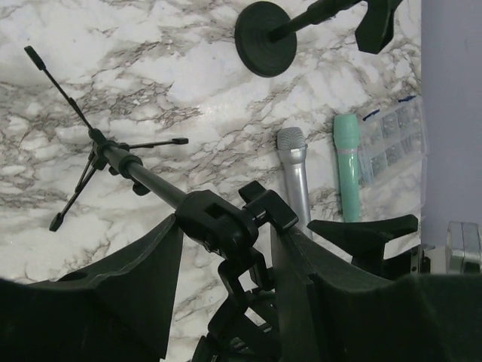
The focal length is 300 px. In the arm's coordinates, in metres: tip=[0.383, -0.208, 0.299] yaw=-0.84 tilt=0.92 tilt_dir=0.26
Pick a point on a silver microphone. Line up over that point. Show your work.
Silver microphone: at (291, 146)
Spot straight below the gripper: (230, 221)
Error right in the image ~ 0.232 m
Error up in the image ~ 0.050 m
Image right, in the arm's axes = (cos(yaw), sin(yaw)) = (cos(-0.84), sin(-0.84)) = (0.667, -0.745)
Image up, in the arm's axes = (-sin(yaw), cos(yaw)) = (0.745, 0.667)
Move = error right * image right + error up * image up = 0.232 * (0.667, -0.745) + 0.050 * (0.745, 0.667) = (0.192, -0.139) m
New position = tip + move = (0.383, -0.208) + (0.192, -0.139) = (0.575, -0.347) m
Length of the move = sqrt(0.192**2 + (-0.139)**2) = 0.237 m
Lined up already (within 0.02 m)? 0.237 >= 0.02, so no
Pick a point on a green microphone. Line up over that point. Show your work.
Green microphone: at (345, 127)
Spot straight below the gripper: (230, 221)
Error right in the image ~ 0.358 m
Error up in the image ~ 0.086 m
Image right, in the arm's axes = (cos(yaw), sin(yaw)) = (cos(-0.84), sin(-0.84)) = (0.667, -0.745)
Image up, in the arm's axes = (-sin(yaw), cos(yaw)) = (0.745, 0.667)
Move = error right * image right + error up * image up = 0.358 * (0.667, -0.745) + 0.086 * (0.745, 0.667) = (0.303, -0.209) m
New position = tip + move = (0.383, -0.208) + (0.303, -0.209) = (0.686, -0.417) m
Length of the move = sqrt(0.303**2 + (-0.209)**2) = 0.368 m
Lined up already (within 0.02 m)? 0.368 >= 0.02, so no
